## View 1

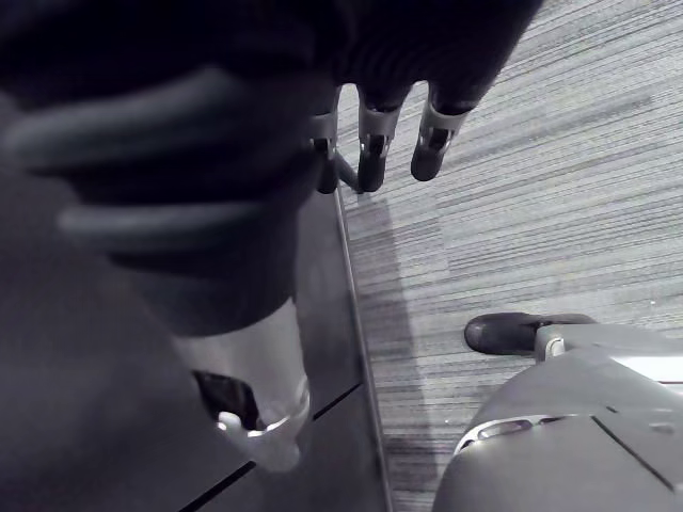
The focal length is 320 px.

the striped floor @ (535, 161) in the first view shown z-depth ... 21.4 inches.
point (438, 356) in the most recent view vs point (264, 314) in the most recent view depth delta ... 20.6 inches.
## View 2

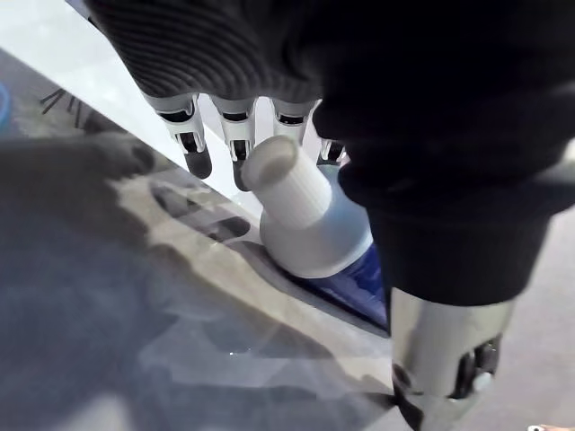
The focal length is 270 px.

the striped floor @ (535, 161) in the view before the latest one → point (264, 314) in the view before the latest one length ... 24.6 inches.
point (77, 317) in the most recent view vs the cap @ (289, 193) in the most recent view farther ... The cap @ (289, 193) in the most recent view.
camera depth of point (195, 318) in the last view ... 3.0 inches.
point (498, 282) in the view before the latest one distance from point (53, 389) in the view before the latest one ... 23.1 inches.
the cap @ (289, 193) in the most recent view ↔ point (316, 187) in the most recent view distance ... 0.4 inches.
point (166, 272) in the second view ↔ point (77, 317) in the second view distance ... 0.9 inches.
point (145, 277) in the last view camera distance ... 2.9 inches.
